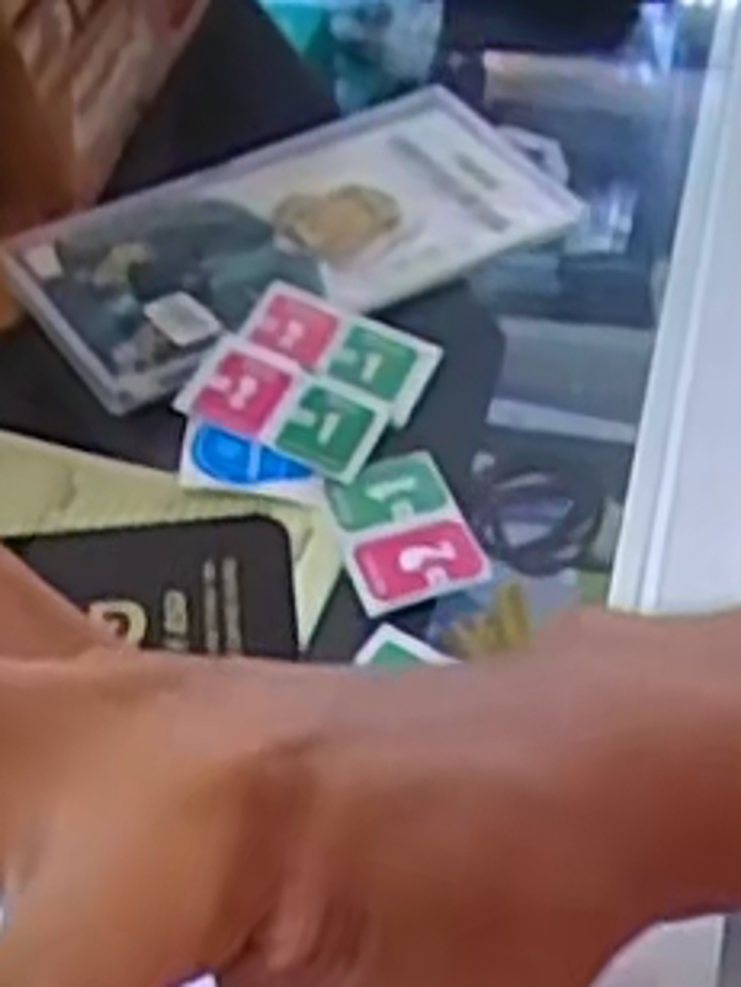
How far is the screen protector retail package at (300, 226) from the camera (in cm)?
56.7
